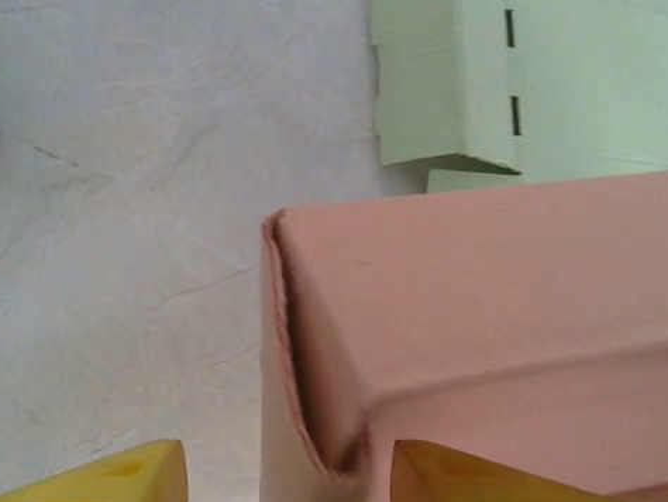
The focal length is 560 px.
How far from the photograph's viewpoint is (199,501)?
0.699ft

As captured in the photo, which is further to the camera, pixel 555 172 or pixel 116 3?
pixel 555 172

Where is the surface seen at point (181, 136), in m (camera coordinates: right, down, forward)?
(-0.065, -0.048, 0.229)

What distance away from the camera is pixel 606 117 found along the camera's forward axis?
0.995ft

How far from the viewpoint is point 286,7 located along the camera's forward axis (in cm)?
25.9

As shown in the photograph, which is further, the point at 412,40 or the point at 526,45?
the point at 526,45

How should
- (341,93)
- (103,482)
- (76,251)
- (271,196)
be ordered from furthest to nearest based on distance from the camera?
(341,93)
(271,196)
(76,251)
(103,482)

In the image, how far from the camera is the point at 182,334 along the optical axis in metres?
0.219

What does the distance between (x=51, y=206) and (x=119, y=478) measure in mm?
160

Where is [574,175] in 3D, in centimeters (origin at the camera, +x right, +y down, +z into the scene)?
(12.0, -3.8, 29.0)

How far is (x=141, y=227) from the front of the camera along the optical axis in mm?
217

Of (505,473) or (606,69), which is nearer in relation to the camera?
(505,473)

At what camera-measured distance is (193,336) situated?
0.724 feet

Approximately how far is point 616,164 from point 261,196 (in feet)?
0.627

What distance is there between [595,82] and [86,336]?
27.9cm

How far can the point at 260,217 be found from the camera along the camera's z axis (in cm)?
23.9

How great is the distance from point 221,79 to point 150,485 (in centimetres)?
20.2

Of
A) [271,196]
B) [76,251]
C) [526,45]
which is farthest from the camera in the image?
[526,45]

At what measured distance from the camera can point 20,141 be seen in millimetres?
202

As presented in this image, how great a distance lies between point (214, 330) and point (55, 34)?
0.443 ft

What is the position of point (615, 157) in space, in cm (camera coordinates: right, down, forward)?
(14.7, -4.9, 30.3)

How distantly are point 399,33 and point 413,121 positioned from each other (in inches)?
1.76

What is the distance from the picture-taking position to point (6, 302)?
19.3 cm
